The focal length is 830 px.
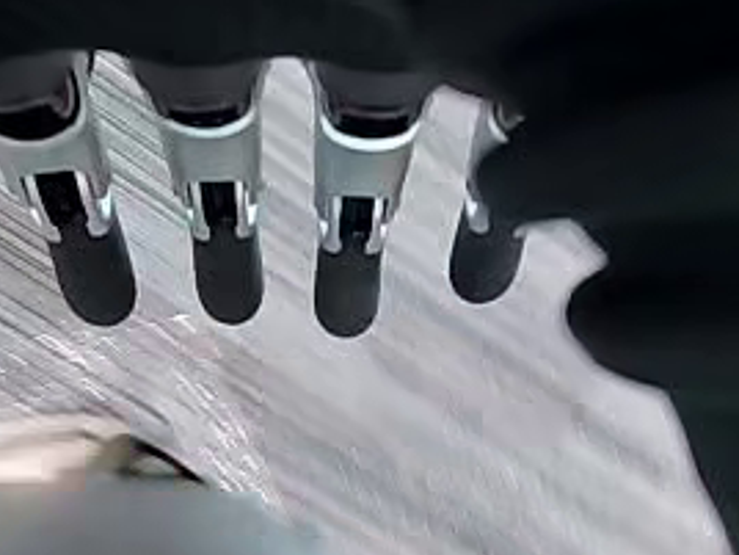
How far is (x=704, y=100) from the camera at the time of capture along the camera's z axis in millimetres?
58

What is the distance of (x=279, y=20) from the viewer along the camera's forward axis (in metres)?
0.087

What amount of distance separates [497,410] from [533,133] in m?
0.540

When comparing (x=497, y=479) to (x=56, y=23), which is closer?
(x=56, y=23)

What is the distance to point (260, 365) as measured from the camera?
0.564m

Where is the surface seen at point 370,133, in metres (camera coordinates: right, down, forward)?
(0.000, -0.022, 0.140)

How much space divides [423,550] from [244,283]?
17.16 inches

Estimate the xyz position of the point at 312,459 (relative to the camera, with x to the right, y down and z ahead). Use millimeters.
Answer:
(-39, 125, 561)

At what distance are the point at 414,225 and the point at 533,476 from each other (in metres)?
0.195

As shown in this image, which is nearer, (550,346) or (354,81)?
(354,81)

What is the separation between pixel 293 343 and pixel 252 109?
0.436m

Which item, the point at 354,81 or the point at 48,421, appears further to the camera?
the point at 48,421

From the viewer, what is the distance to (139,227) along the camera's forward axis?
0.562 m

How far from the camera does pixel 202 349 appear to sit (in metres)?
0.557

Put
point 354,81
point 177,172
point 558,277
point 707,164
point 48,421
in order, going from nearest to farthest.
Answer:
1. point 707,164
2. point 354,81
3. point 177,172
4. point 48,421
5. point 558,277

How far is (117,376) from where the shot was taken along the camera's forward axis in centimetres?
54.3

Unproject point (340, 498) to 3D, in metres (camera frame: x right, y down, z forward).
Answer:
(-0.020, 0.152, 0.560)

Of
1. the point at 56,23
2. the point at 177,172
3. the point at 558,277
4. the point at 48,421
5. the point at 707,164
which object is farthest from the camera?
the point at 558,277

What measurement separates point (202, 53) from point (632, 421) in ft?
1.882

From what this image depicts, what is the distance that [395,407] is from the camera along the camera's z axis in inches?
22.79

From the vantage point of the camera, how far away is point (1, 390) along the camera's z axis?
52.6cm

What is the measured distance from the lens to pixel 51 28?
0.291 feet
